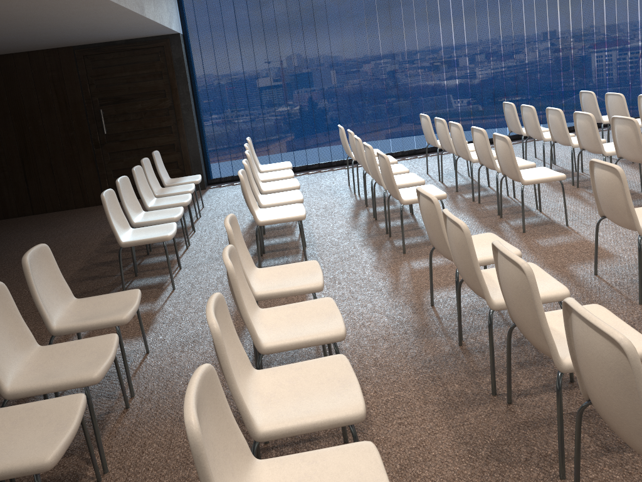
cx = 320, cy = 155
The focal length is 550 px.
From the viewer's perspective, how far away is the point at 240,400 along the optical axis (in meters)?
1.98

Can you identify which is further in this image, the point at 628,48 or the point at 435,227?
the point at 628,48

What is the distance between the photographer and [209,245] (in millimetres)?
5847

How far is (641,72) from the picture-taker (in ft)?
31.8

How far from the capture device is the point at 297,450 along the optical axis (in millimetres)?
2571

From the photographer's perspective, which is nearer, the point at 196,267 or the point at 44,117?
the point at 196,267

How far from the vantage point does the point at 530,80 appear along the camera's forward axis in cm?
930

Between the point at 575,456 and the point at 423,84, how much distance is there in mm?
7468

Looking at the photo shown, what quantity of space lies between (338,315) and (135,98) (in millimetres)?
6577

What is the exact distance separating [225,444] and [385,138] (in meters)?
7.69

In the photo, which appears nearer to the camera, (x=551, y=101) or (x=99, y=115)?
(x=99, y=115)

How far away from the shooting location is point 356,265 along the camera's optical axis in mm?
4752

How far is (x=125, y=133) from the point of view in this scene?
28.0 ft

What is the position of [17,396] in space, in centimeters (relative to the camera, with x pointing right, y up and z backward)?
(-138, -110, -251)

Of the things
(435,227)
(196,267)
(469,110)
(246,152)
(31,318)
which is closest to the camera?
(435,227)

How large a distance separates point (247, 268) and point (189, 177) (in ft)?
13.4

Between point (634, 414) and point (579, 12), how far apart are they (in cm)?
896

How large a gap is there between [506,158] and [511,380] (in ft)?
8.40

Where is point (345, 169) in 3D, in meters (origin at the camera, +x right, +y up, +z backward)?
(0.39, -0.22, -8.93)

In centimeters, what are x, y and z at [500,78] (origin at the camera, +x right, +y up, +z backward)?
(303, 130, -927)

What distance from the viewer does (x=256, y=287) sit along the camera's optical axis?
11.0 feet

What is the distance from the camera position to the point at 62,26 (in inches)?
224

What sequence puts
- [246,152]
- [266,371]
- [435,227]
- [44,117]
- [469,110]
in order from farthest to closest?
[469,110] → [44,117] → [246,152] → [435,227] → [266,371]
